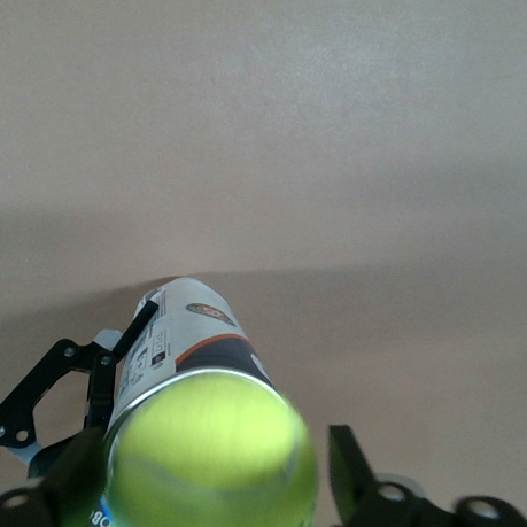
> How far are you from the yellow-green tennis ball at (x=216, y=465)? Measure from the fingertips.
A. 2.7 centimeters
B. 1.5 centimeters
B
